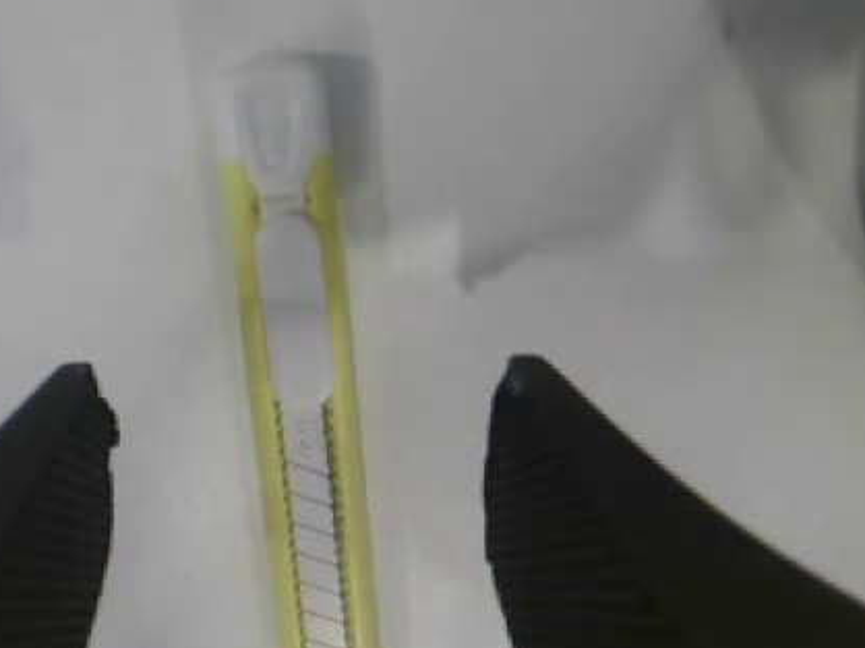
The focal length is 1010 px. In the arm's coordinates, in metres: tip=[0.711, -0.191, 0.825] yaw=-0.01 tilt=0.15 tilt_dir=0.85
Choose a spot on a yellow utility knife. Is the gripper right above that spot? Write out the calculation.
Yellow utility knife: pixel (301, 404)
Where the gripper would land: (281, 328)
Error right in the picture: about 0.002 m
Error up in the picture: about -0.011 m
Picture right, in the arm's axes = (cos(yaw), sin(yaw)) = (cos(-0.01), sin(-0.01)) = (1.000, -0.010)
Picture up, in the arm's axes = (-sin(yaw), cos(yaw)) = (0.010, 1.000)
Move = error right * picture right + error up * picture up = 0.002 * (1.000, -0.010) + (-0.011) * (0.010, 1.000) = (0.002, -0.011) m
New position = tip + move = (0.711, -0.191) + (0.002, -0.011) = (0.713, -0.202) m
Distance to move = sqrt(0.002^2 + (-0.011)^2) = 0.011 m
Lined up (within 0.02 m)? 0.011 < 0.02, so yes
